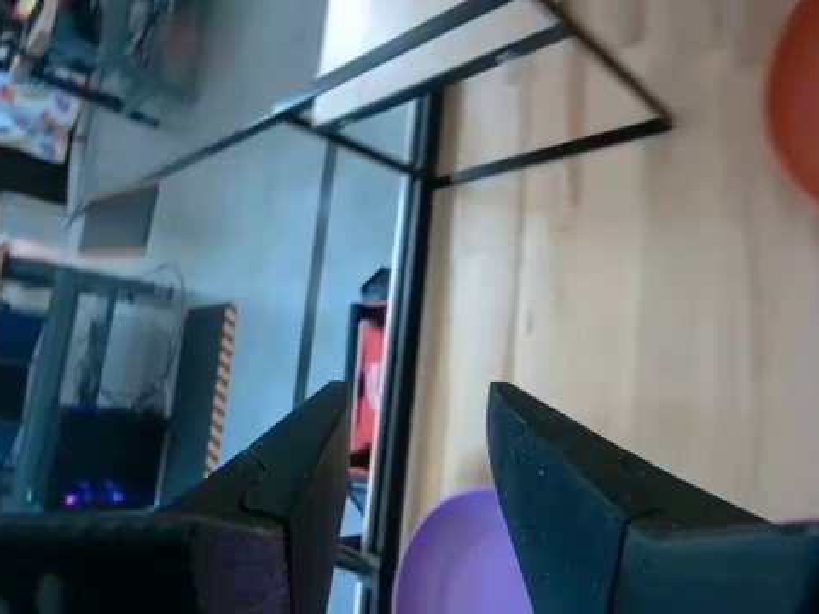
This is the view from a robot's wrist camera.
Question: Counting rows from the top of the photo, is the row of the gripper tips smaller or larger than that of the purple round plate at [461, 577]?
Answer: smaller

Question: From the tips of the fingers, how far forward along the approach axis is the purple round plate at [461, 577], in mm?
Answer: 222

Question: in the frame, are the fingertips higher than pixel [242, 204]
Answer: nope

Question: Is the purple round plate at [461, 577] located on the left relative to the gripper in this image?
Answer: nope

